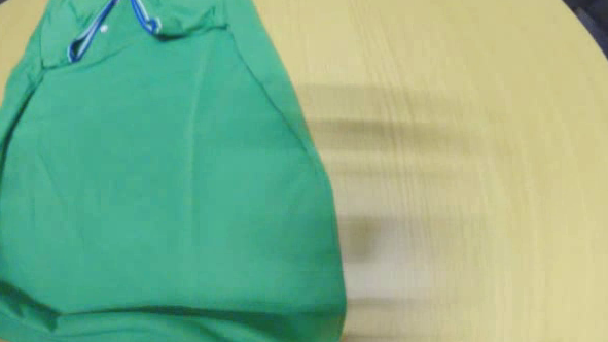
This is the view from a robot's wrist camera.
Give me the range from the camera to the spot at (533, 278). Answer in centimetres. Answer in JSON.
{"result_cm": 17.7}
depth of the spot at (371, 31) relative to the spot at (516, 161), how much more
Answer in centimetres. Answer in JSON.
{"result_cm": 4.4}
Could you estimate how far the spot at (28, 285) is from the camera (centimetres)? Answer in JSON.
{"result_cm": 18.6}
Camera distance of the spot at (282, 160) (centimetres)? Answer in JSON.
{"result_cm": 21.1}
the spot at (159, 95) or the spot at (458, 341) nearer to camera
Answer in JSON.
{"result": "spot at (458, 341)"}
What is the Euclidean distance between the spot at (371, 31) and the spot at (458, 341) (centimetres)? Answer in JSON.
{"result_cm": 26.7}
